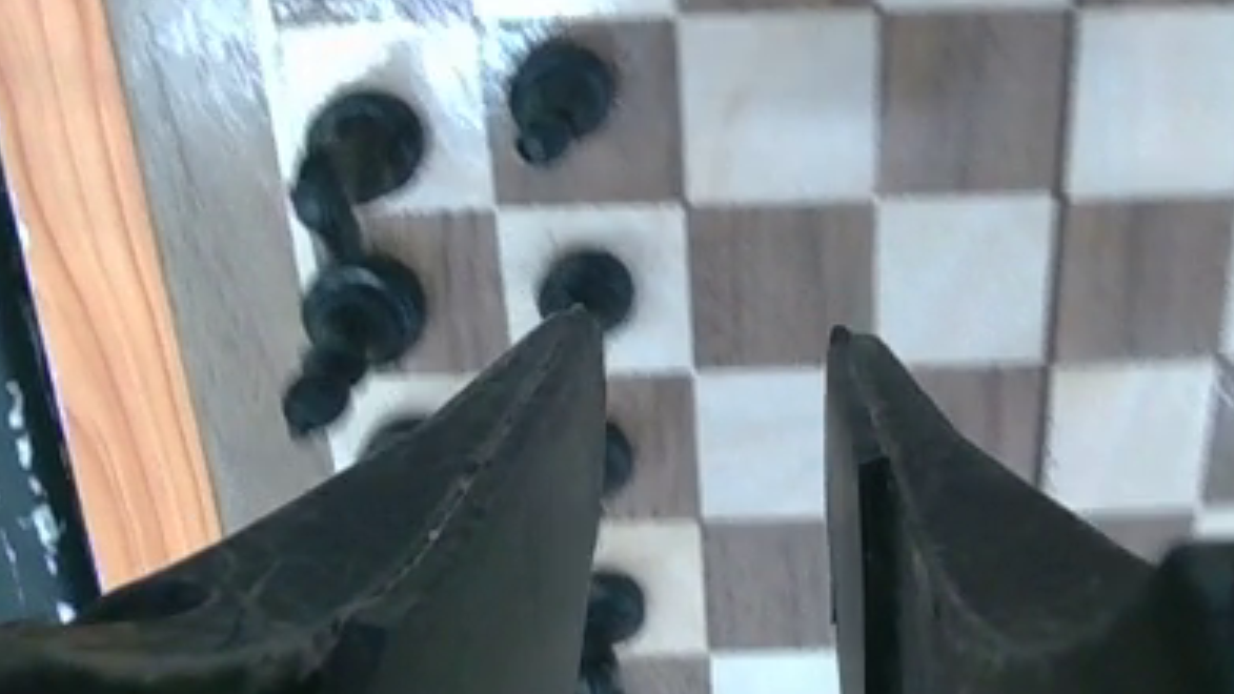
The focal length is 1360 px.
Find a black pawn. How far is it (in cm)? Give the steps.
Position in the image: (566, 83)
Opposite edges: (516, 127), (601, 61)
Size in pixels = sqrt((601 - 516)^2 + (127 - 61)^2) = 108 px
Real size ≈ 1.6 cm
Distance = focal length * real size / size in pixels = 1360 * 1.6 / 108 = 20.1 cm
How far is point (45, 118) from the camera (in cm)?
23.2
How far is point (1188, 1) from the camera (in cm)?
20.1
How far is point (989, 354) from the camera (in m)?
0.23
